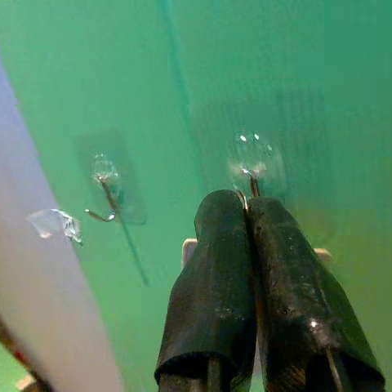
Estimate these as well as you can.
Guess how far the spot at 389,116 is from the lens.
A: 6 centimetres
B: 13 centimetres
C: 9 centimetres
C
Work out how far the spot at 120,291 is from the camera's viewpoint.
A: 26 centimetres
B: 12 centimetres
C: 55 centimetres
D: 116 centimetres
A
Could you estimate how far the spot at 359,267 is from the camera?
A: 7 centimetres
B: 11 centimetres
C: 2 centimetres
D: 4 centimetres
B
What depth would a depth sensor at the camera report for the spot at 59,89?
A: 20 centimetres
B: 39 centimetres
A
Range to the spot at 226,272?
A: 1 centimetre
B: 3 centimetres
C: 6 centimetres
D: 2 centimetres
C
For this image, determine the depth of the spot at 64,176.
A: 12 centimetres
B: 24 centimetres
B
